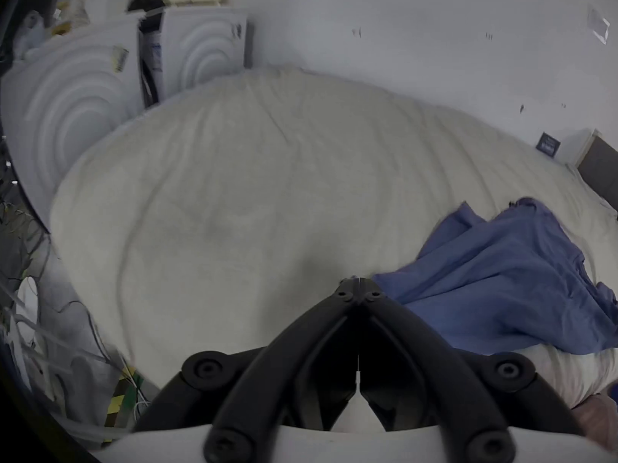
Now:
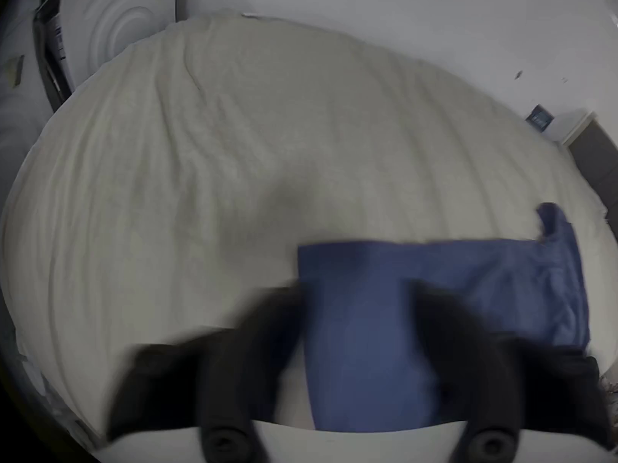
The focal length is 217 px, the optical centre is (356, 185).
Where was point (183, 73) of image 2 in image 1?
[275, 99]
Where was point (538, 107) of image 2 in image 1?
[544, 135]
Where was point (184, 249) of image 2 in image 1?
[295, 168]
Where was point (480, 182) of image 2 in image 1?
[477, 169]
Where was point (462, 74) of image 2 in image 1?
[474, 114]
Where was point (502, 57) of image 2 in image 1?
[504, 95]
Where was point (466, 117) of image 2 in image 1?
[471, 138]
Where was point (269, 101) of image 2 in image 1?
[338, 119]
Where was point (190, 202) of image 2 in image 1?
[298, 152]
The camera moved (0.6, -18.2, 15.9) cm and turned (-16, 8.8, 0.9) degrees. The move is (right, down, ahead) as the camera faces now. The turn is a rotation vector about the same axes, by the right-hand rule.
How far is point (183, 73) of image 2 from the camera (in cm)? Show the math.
In image 1: (275, 99)
Lens distortion: too large to triangulate
Estimated depth ≈ 29.0 cm
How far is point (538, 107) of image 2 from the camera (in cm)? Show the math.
In image 1: (544, 135)
Lens distortion: too large to triangulate
Estimated depth ≈ 83.5 cm
